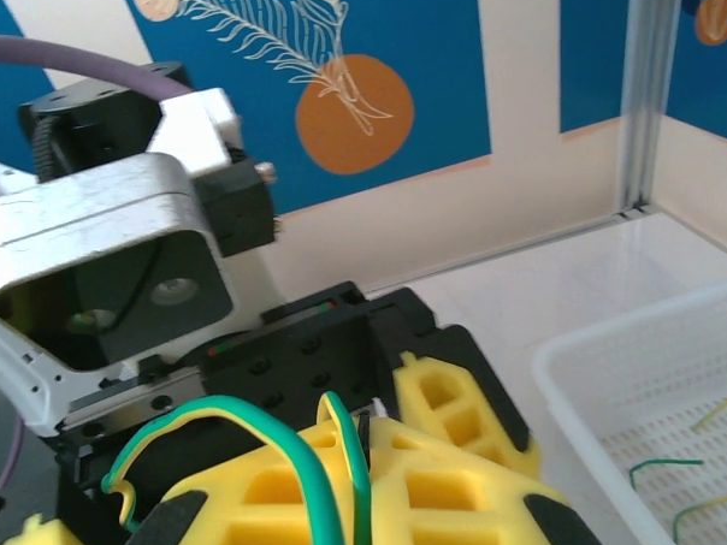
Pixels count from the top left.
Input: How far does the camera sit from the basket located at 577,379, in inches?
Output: ~16.8 inches.
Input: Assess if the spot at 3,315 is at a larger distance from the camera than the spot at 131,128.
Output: Nope.
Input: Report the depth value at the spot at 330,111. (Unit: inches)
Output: ~25.0 inches.
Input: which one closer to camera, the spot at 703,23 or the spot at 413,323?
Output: The spot at 413,323.
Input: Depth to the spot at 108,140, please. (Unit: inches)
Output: ~6.2 inches.
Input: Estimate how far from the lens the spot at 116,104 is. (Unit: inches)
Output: ~6.0 inches.
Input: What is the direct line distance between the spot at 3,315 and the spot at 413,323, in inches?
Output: ~3.9 inches.
